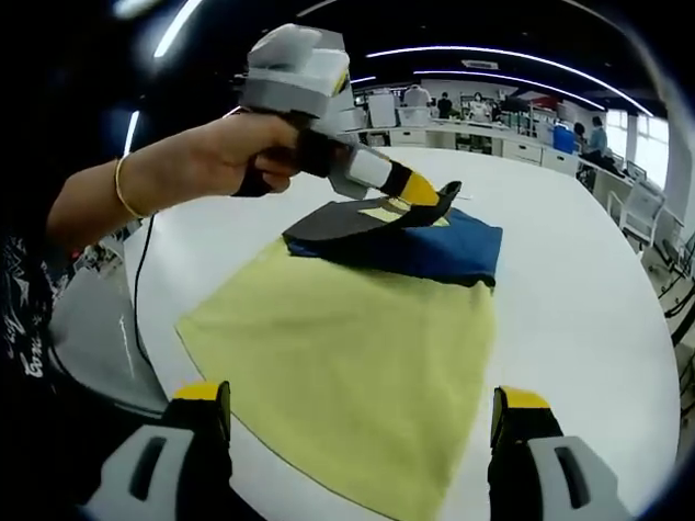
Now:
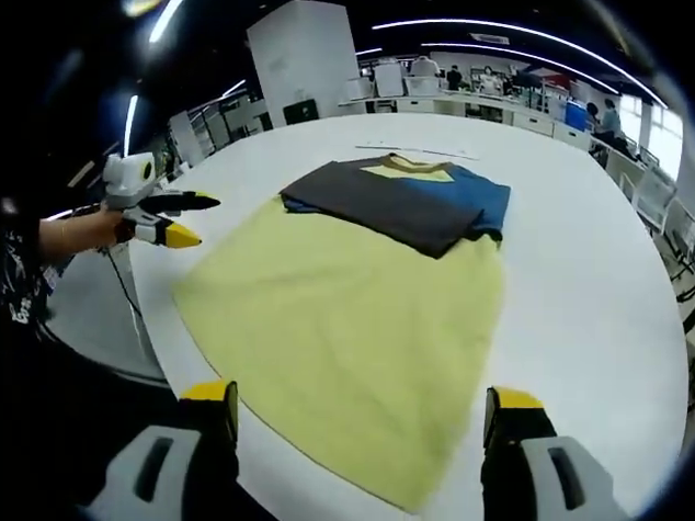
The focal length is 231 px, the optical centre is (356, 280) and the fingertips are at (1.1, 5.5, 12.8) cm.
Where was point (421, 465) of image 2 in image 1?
[425, 485]
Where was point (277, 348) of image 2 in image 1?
[287, 386]
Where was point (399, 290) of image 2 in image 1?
[401, 332]
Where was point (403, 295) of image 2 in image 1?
[406, 337]
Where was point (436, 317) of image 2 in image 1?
[436, 358]
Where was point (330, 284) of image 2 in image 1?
[336, 329]
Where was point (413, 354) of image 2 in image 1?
[416, 392]
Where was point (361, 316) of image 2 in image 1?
[366, 357]
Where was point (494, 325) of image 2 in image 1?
[489, 363]
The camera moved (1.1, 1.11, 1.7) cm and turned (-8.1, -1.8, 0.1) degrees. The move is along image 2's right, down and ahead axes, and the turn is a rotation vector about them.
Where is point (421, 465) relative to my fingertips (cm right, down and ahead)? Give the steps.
Match in image 1: (425, 485)
Lens distortion: too large to triangulate
Depth ≈ 9.9 cm
Right of the camera ≈ 3.7 cm
Down from the camera ≈ 10.7 cm
From the fingertips = (right, down, depth) - fingertips = (3.7, 10.7, 9.9) - (1.1, 5.5, 12.8) = (2.6, 5.2, -2.9) cm
If I closed now, would that point be between the fingertips? no
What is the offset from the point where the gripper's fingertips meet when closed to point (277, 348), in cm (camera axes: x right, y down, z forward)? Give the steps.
Match in image 1: (287, 386)
Lens distortion: significant, but it mostly cancels in the depth
Without the rotation = (287, 386) rotated by (8.1, 1.8, -0.1) degrees = (298, 348)
Shift in x = 298 - 277 = 21 px
Pixels from centre = 298 - 356 = -58 px
Depth = (focal length * move right - pixels from centre * move ahead) / shift = (231 * 1.1 - (-58) * 1.7) / 21 = (254.1 - (-98.6)) / 21 = 352.7 / 21 = 16.8 cm
Right of the camera ≈ -6.2 cm
Down from the camera ≈ 5.2 cm
From the fingertips = (right, down, depth) - fingertips = (-6.2, 5.2, 16.8) - (1.1, 5.5, 12.8) = (-7.3, -0.3, 4.0) cm
If I closed now, would that point be between the fingertips? no
